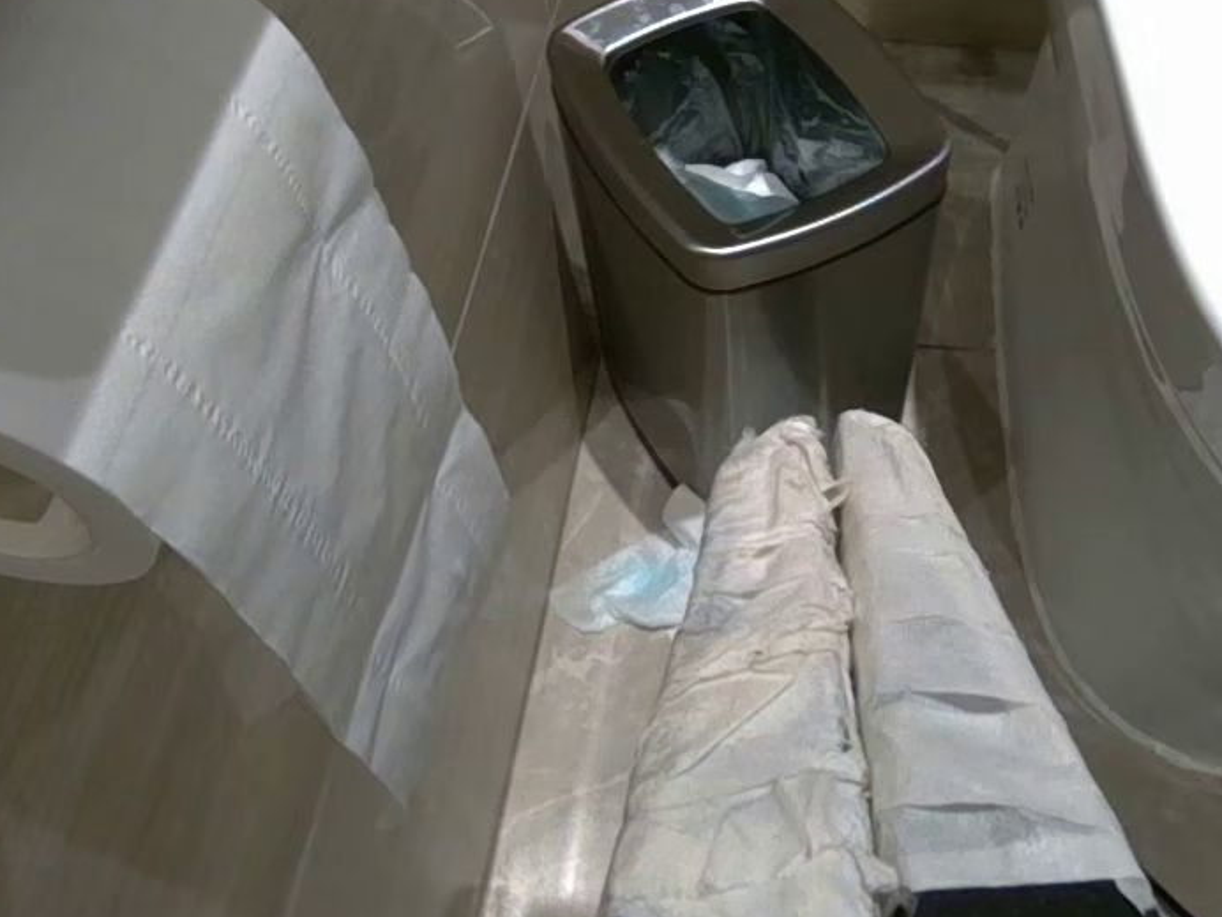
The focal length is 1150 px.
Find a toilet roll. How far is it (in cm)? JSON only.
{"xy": [115, 269], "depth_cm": 19.0}
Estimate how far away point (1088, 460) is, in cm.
72.8
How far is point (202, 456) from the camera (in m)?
0.20
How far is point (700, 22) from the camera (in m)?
0.71
